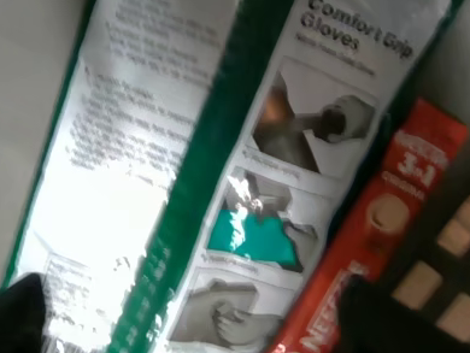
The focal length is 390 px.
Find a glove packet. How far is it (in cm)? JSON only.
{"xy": [283, 169], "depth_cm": 16.8}
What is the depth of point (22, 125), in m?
0.163
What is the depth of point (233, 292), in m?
0.181
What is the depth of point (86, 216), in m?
0.169
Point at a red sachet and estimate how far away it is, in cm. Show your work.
Location: (368, 242)
Endpoints: (337, 234), (386, 264)
Apparent span = √((386 - 337)² + (264 - 234)²) = 57 px
Actual span ≈ 2.7 cm
Distance = focal length × actual span / apparent span = 390 × 2.7 / 57 = 18.5 cm
